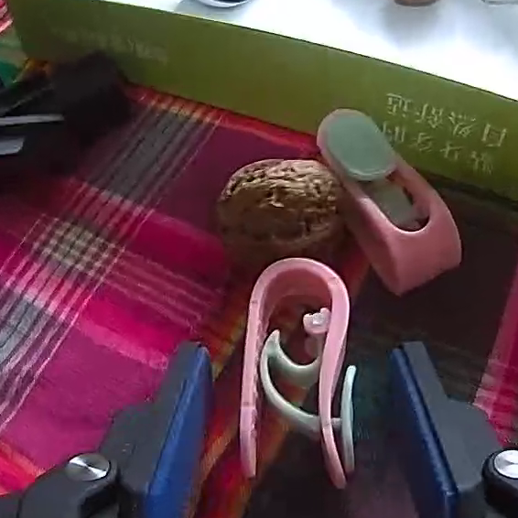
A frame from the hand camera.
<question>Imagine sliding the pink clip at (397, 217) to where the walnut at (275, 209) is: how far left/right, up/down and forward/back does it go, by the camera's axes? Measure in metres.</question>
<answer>0.029 m to the left, 0.002 m up, 0.005 m back</answer>
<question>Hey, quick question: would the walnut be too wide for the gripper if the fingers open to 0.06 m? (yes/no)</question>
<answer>no</answer>
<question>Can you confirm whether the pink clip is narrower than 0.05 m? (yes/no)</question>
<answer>yes</answer>
